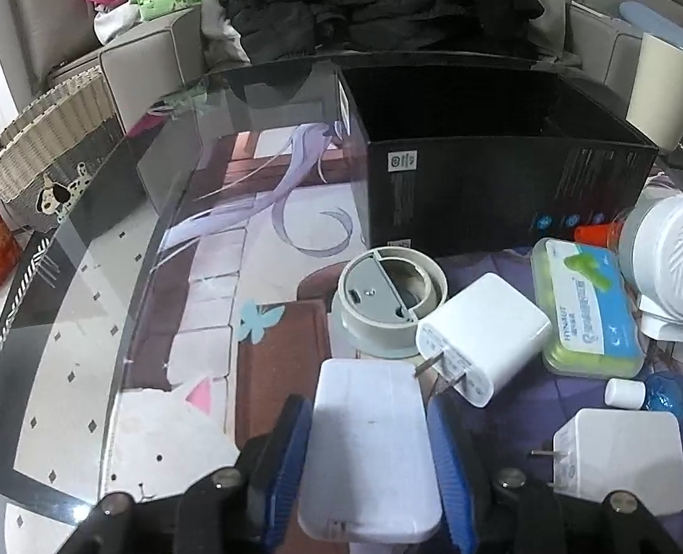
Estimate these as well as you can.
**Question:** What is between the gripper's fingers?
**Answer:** a flat white rounded object

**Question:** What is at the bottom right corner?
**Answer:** It is a white plug-in charger with metal prongs.

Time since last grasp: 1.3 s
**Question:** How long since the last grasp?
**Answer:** It has been 1.3 s since the last grasp.

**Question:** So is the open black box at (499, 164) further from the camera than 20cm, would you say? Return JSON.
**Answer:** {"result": false}

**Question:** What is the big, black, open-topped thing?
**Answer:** an open box

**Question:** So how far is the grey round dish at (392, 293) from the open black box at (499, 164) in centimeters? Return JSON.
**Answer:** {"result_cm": 8.2}

